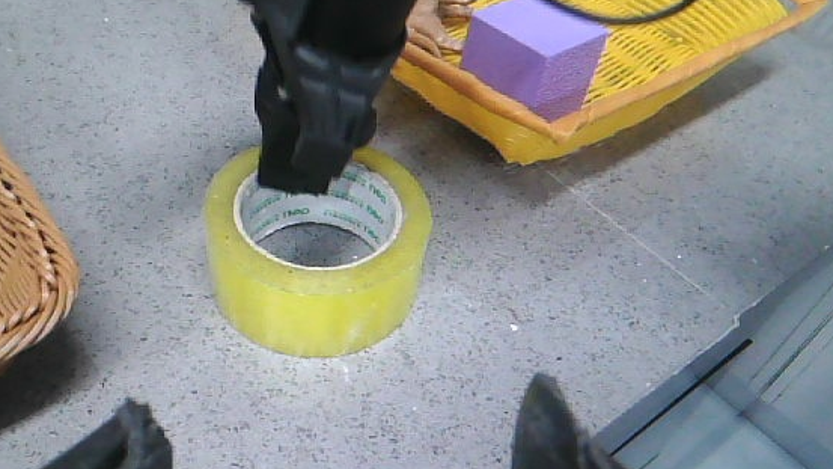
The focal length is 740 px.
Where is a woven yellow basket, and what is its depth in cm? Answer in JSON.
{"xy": [633, 95], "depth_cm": 39.8}
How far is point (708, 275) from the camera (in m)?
0.42
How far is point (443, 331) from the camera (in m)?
0.38
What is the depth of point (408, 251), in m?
0.35
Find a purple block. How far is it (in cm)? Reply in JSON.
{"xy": [529, 50], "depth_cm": 41.6}
